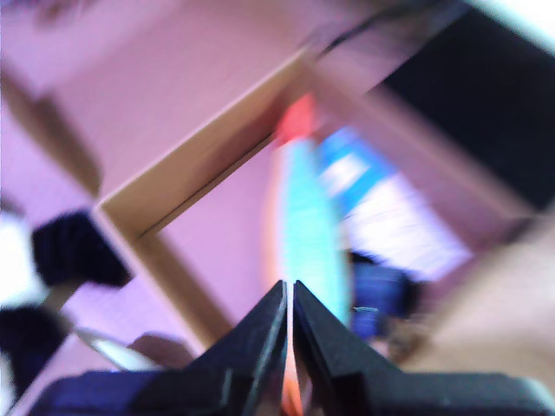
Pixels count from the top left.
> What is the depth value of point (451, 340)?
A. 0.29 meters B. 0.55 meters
A. 0.29 meters
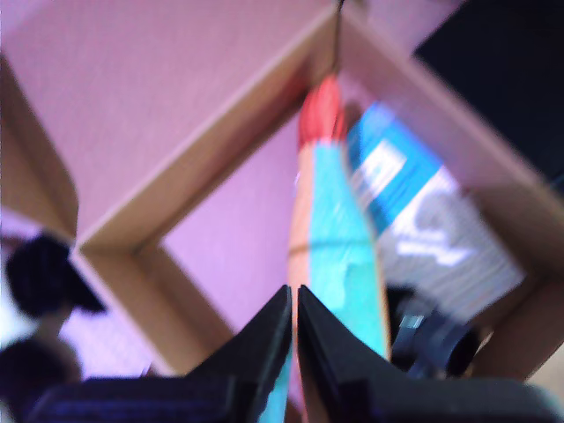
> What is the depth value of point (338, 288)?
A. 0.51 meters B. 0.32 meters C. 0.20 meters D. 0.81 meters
C. 0.20 meters
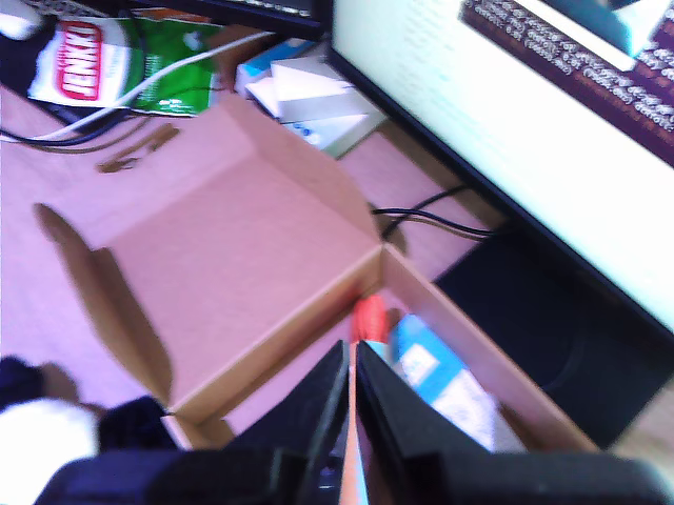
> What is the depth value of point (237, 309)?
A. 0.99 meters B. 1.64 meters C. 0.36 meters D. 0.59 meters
C. 0.36 meters
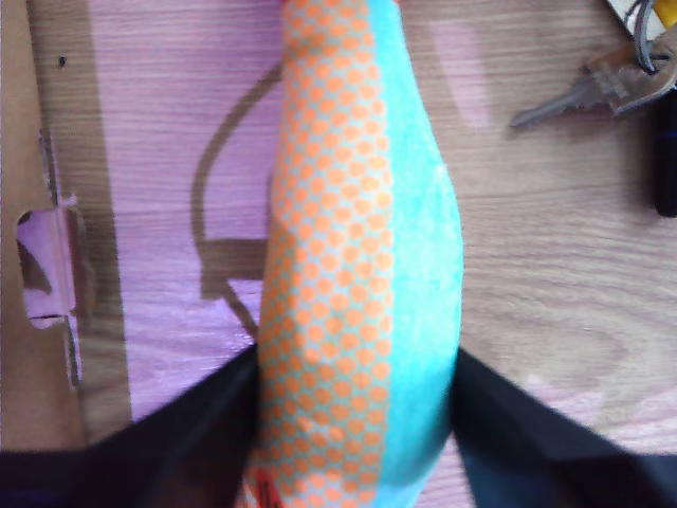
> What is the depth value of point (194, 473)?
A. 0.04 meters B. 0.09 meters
B. 0.09 meters
